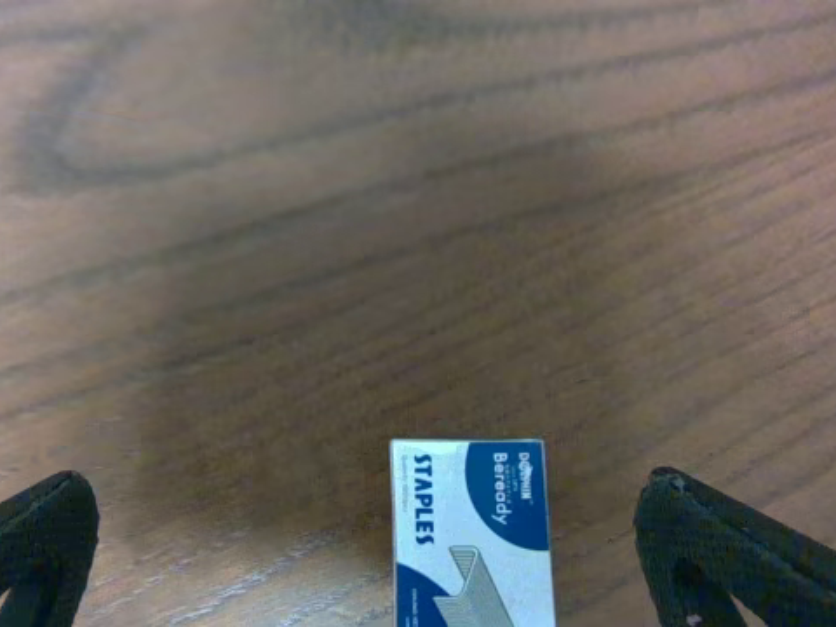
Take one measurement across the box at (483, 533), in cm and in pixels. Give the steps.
Actual size ≈ 3.0 cm
Edge pixels: (395, 536), (550, 531)
Size in pixels = sqrt((550 - 395)^2 + (536 - 531)^2) = 155 px
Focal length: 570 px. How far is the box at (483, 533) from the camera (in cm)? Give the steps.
Depth = focal length * actual size / size in pixels = 570 * 3.0 / 155 = 11.0 cm
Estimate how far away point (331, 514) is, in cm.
12.6
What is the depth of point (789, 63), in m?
0.141
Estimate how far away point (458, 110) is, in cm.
14.4
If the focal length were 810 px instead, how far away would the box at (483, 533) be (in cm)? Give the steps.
Depth = focal length * actual size / size in pixels = 810 * 3.0 / 155 = 15.7 cm
